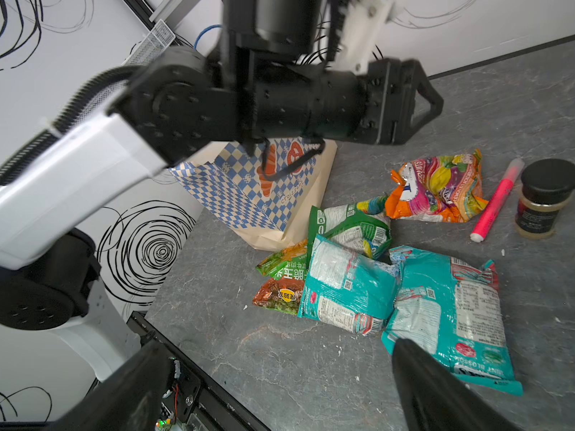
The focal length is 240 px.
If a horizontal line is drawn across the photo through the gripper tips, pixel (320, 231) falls above it.
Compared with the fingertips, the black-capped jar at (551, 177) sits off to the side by 10.8 in to the right.
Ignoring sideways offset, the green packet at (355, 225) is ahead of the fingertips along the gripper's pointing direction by 11.1 in.
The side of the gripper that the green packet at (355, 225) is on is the right.
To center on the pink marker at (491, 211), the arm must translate right.
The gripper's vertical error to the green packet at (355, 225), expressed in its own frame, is 4.2 in down.
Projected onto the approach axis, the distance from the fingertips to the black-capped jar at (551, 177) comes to 6.5 in.
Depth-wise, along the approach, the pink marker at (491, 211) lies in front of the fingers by 9.4 in.
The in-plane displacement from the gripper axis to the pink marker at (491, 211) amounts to 11.9 in to the right and 2.4 in down.
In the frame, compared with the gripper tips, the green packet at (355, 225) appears higher.
